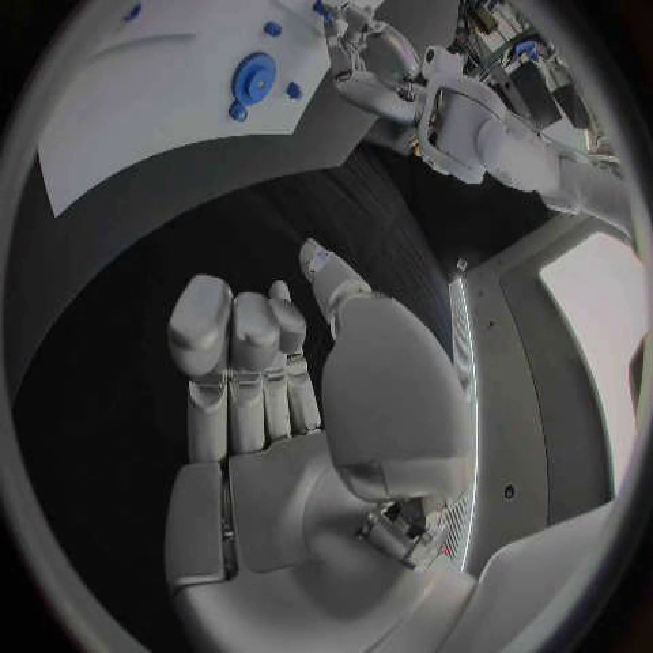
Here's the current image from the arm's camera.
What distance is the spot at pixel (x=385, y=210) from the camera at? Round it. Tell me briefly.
Its depth is about 1.6 m.

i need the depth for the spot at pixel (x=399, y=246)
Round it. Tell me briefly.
About 1.6 m from the camera.

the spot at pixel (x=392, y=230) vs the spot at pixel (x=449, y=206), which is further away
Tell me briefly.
the spot at pixel (x=449, y=206)

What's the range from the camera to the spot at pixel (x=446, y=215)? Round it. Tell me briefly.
It's roughly 2.1 m from the lens.

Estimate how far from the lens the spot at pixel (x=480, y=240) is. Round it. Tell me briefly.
The camera is 2.1 m from the spot at pixel (x=480, y=240).

